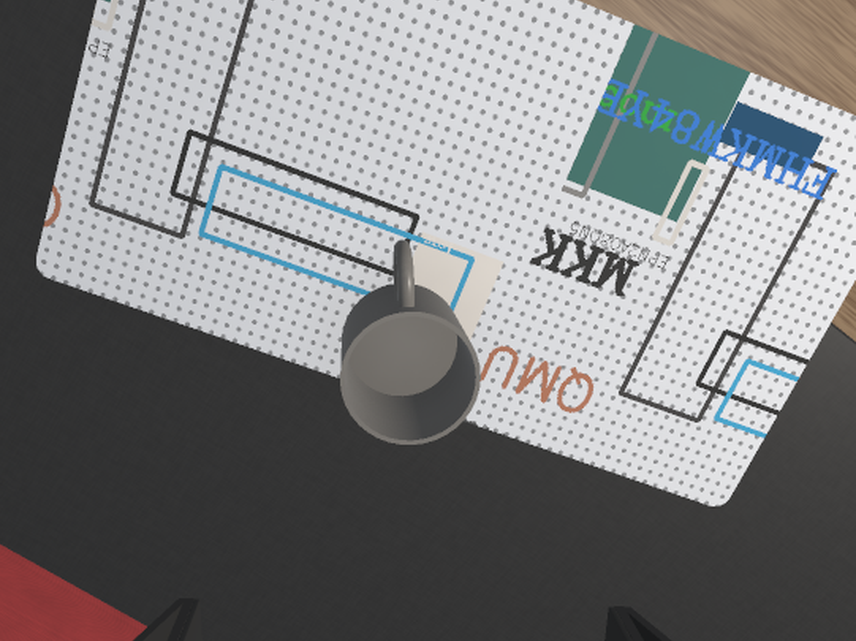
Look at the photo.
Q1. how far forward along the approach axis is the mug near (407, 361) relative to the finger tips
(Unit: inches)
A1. The mug near (407, 361): 14.3 in.

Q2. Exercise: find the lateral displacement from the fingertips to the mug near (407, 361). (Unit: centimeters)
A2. Roughly 2.0 cm to the right for the mug near (407, 361).

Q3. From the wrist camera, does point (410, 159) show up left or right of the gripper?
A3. My answer: right.

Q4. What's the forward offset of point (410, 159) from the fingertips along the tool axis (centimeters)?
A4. Point (410, 159): 36.3 cm.

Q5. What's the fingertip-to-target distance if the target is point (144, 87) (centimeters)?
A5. Looks like 41.8 cm.

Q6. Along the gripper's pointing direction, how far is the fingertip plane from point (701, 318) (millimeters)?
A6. Around 371 mm to go.

